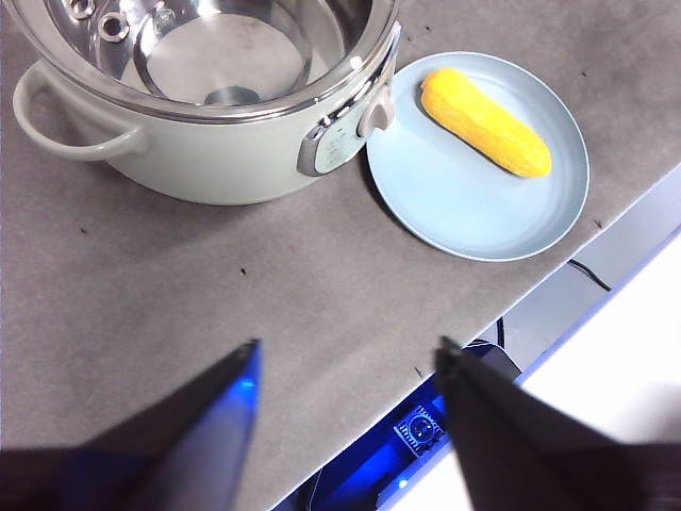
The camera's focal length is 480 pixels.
Estimate the actual length of the corn seen at (452,100). I need it in cm. Tell me briefly. Answer: The maximum extent of the corn seen at (452,100) is roughly 13.3 cm.
the corn seen at (452,100), width
I need it in cm. Tell me briefly. Answer: The corn seen at (452,100) is approximately 4.2 cm in width.
